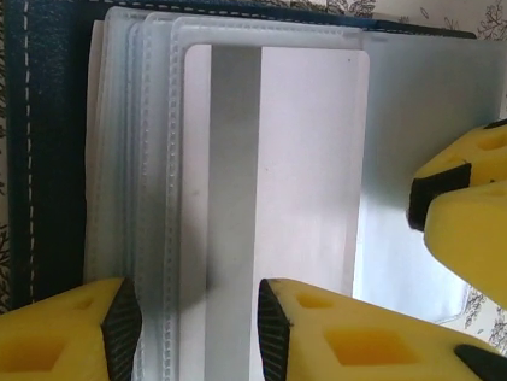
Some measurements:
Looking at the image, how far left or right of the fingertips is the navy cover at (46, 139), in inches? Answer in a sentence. Centering the tool tip on the navy cover at (46, 139) calls for a sideways translation of 1.1in left.
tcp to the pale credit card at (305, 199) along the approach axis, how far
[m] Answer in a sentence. Looking down the gripper's axis, the fingertips are behind the pale credit card at (305, 199) by 0.023m.
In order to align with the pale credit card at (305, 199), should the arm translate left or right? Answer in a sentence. To reach the pale credit card at (305, 199), the hand has to go right.
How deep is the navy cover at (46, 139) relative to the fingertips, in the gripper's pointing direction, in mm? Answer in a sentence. Ignoring sideways offset, the navy cover at (46, 139) is ahead of the fingertips along the tool axis by 6mm.
